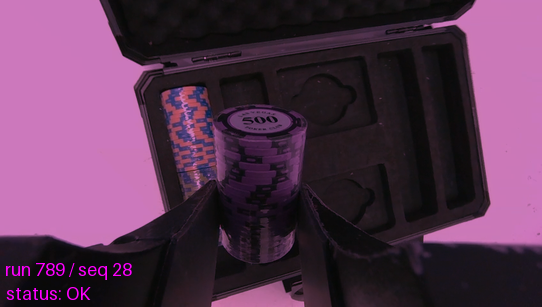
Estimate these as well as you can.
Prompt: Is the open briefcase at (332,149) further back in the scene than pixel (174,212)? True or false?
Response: true

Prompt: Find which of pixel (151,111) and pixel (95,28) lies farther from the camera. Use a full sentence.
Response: Depth comparison of pixel (151,111) and pixel (95,28): the farther is pixel (95,28).

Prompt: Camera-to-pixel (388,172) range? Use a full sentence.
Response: From the viewpoint of this photo, pixel (388,172) is 276 millimeters away.

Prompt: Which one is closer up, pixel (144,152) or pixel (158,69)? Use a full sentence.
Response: Of pixel (158,69) and pixel (144,152), the one nearer the lens is pixel (158,69).

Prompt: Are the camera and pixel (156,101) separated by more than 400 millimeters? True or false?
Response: false

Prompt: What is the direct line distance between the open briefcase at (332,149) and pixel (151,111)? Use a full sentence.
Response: Between the open briefcase at (332,149) and pixel (151,111), the distance is 166 millimeters.

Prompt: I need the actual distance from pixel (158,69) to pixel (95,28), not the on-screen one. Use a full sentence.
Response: Measured in 3D, the distance from pixel (158,69) to pixel (95,28) is 99 millimeters.

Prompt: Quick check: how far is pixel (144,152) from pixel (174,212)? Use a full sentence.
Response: In the real scene, pixel (144,152) and pixel (174,212) are separated by 206 millimeters, point to point.

